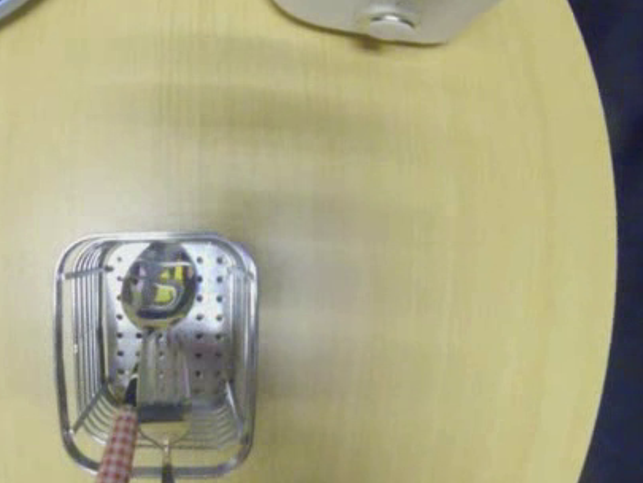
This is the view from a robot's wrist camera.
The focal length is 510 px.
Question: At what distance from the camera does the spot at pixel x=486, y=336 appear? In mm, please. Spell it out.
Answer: Three hundred sixteen millimetres.

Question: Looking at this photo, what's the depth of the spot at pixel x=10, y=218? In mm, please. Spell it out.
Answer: Two hundred fifty-seven millimetres.

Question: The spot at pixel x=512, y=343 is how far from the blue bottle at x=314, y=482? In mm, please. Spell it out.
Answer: Blue bottle not found.

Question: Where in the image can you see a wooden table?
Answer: x=358, y=235

